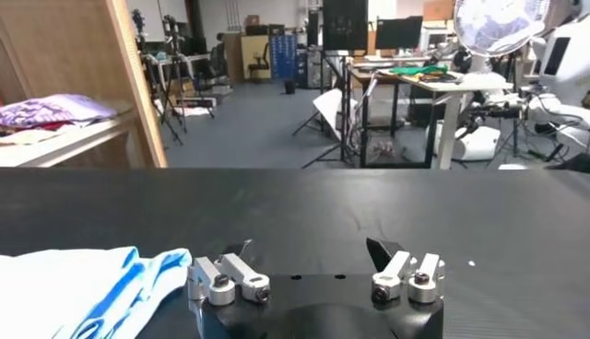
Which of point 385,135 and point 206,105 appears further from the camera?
point 206,105

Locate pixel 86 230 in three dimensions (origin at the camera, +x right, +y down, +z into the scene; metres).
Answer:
(-0.291, 0.078, 0.416)

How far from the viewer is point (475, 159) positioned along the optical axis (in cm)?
246.5

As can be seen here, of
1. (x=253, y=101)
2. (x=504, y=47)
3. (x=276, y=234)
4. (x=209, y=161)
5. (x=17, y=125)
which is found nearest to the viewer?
(x=276, y=234)

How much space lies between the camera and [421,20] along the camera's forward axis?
345.1 centimetres

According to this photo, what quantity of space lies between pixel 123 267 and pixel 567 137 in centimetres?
179.7

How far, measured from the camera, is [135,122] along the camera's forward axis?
1.150m

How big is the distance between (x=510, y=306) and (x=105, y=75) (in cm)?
158.4

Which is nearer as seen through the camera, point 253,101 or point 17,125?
point 17,125

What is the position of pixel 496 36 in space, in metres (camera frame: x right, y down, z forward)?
(0.791, -0.547, 1.189)

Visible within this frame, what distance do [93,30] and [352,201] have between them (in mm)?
1380

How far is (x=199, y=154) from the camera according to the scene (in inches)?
117.27

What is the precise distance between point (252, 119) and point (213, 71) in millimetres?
2364

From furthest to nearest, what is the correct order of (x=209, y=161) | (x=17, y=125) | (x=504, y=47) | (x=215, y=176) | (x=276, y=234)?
(x=209, y=161) > (x=504, y=47) > (x=17, y=125) > (x=215, y=176) > (x=276, y=234)

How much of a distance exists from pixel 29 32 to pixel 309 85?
5.302 meters

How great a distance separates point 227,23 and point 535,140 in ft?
20.198

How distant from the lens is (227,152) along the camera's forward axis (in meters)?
2.999

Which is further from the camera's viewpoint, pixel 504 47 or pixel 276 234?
pixel 504 47

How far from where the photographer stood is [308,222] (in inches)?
16.18

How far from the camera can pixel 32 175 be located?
1.971 feet

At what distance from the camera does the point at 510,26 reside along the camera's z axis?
1163mm

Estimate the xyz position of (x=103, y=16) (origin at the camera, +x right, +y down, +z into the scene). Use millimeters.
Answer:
(-795, -652, 1236)

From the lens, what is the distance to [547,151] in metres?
2.533
